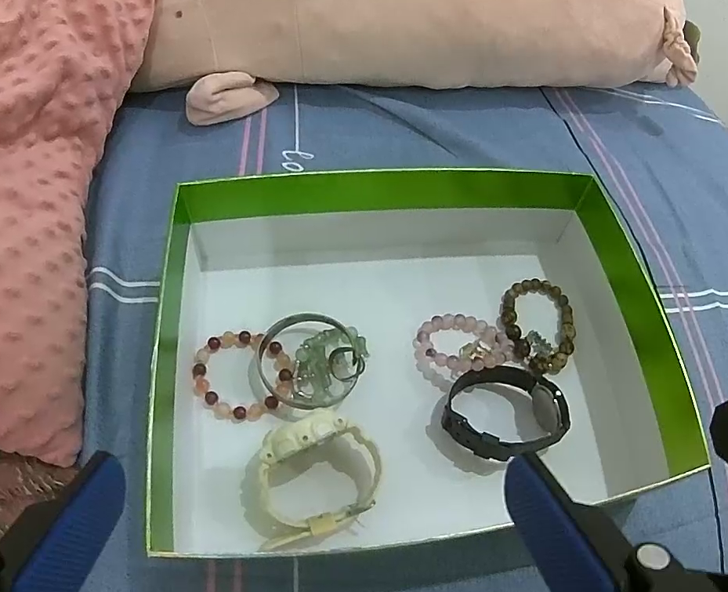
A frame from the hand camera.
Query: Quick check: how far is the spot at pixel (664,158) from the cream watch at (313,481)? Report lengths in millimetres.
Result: 496 mm
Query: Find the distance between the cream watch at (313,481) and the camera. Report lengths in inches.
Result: 9.9 in
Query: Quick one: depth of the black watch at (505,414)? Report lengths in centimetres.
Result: 28.3 cm
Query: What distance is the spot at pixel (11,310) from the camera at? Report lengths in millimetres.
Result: 210 mm
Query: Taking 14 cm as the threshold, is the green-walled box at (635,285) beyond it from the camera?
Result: Yes
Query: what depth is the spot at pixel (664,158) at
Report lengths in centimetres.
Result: 45.6 cm
